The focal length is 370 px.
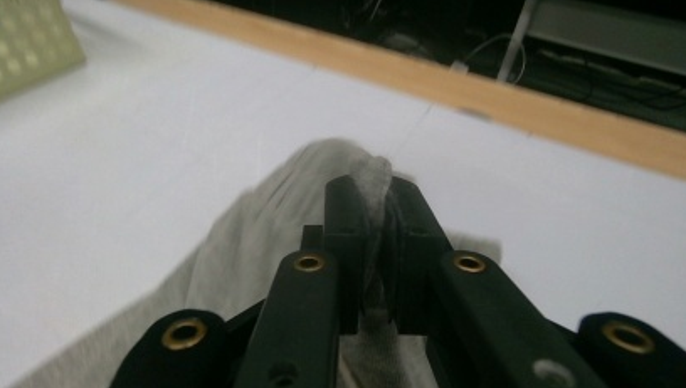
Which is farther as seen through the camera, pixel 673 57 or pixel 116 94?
pixel 673 57

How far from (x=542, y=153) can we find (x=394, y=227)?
229 millimetres

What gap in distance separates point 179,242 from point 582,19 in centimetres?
153.3

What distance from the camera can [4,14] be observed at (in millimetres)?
290

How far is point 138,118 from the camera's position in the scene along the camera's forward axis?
0.296 m

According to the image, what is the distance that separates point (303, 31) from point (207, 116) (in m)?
0.211

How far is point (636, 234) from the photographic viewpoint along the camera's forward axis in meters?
0.222

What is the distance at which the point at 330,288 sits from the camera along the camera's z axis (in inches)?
2.60

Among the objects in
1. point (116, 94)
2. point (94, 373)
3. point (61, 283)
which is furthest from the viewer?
point (116, 94)

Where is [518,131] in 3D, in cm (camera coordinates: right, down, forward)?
(13.8, -4.9, 28.7)

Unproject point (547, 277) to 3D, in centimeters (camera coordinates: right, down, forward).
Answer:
(11.2, 4.6, 20.1)

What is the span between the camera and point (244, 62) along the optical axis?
35.7cm

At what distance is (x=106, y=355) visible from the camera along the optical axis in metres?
0.169

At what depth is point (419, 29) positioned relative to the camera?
1691mm

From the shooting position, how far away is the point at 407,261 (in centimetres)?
8.0

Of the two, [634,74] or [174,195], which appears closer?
[174,195]

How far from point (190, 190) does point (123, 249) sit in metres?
0.054
